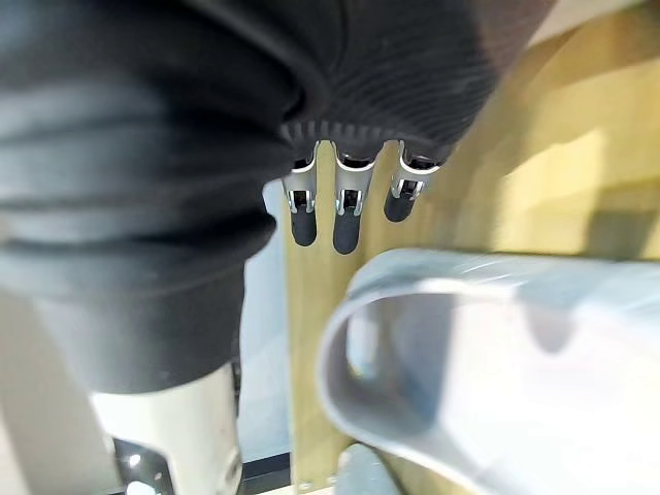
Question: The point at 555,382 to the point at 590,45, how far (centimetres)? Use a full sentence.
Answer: The direct distance between the point at 555,382 and the point at 590,45 works out to 11.0cm.

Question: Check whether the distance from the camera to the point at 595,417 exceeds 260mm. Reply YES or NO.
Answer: NO.

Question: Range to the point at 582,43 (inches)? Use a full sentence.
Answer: From where the picture was taken, the point at 582,43 is about 3.4in away.

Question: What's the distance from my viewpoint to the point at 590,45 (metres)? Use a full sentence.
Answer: Along the camera's viewing axis, the point at 590,45 is 0.085m out.

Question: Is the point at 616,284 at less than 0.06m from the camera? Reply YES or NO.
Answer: NO.

